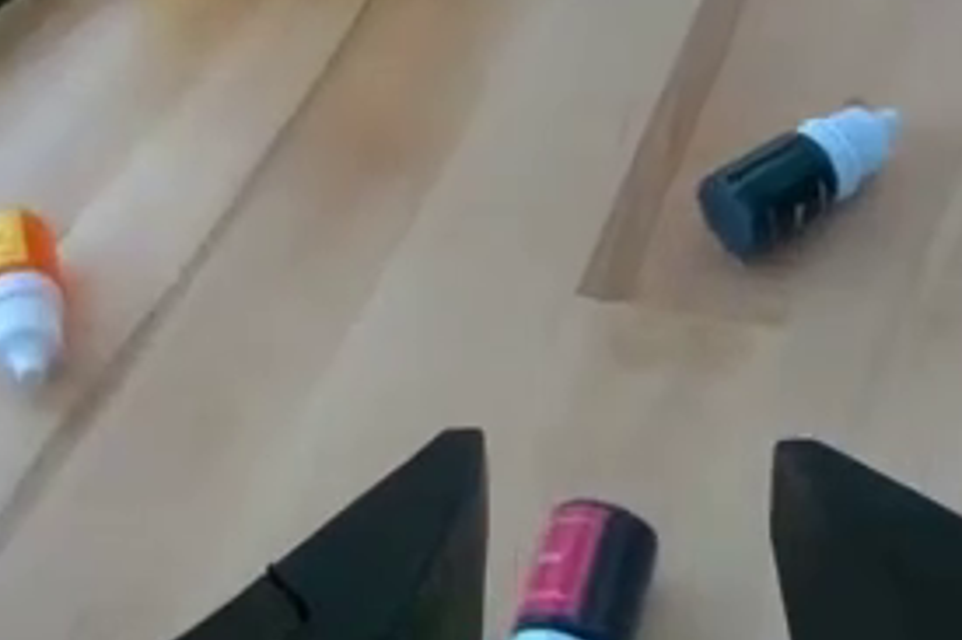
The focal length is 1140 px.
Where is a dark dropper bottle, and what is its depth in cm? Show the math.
Location: (795, 187)
Edge pixels: (783, 135), (827, 215)
Apparent size = √((827 − 783)² + (215 − 135)²) = 91 px
Real size ≈ 1.8 cm
Distance = focal length × real size / apparent size = 1140 × 1.8 / 91 = 22.5 cm
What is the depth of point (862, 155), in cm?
23.2
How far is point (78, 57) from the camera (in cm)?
31.3
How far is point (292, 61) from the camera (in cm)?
29.4
